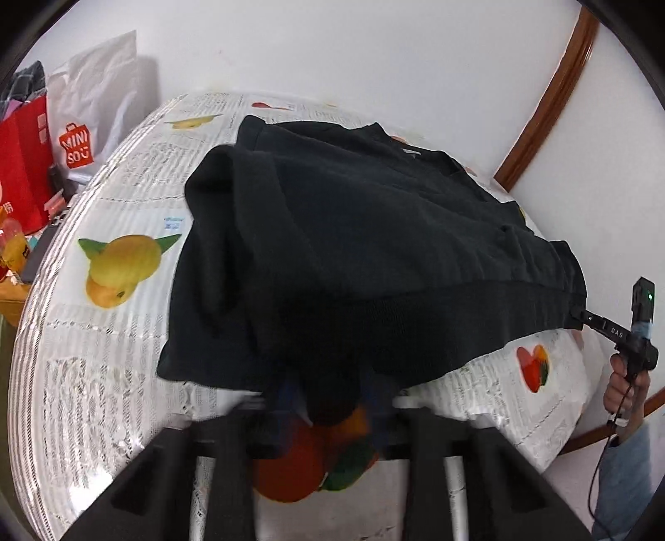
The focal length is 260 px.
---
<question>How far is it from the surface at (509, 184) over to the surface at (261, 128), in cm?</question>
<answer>81.6</answer>
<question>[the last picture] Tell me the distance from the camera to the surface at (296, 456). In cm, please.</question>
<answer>10.1</answer>
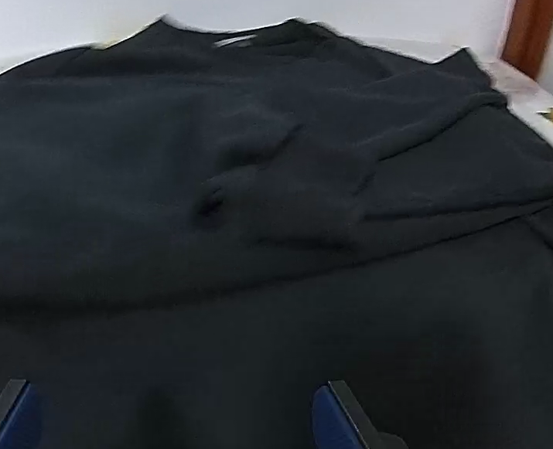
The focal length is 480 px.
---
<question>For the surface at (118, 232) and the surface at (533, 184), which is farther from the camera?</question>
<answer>surface at (533, 184)</answer>
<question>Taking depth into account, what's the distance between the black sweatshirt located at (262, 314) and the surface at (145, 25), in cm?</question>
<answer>38.6</answer>
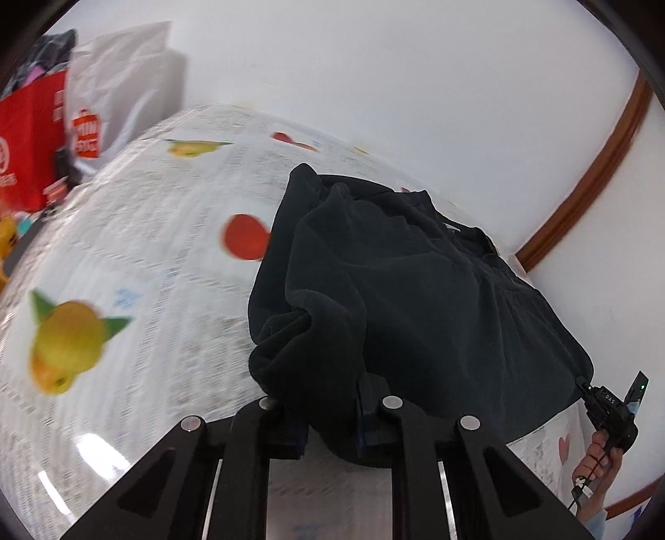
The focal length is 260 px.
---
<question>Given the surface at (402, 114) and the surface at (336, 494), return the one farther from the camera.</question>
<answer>surface at (402, 114)</answer>
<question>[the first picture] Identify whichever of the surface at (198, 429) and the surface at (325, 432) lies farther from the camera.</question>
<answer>surface at (325, 432)</answer>
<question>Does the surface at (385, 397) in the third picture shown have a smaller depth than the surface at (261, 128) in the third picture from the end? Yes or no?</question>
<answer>Yes</answer>
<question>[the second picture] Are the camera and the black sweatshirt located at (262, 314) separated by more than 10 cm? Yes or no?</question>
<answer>Yes</answer>
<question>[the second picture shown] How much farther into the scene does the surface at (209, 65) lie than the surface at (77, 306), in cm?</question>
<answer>21.8</answer>
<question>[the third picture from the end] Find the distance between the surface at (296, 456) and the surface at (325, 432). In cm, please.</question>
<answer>2.0</answer>
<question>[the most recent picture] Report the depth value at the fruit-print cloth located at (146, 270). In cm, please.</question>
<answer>13.4</answer>
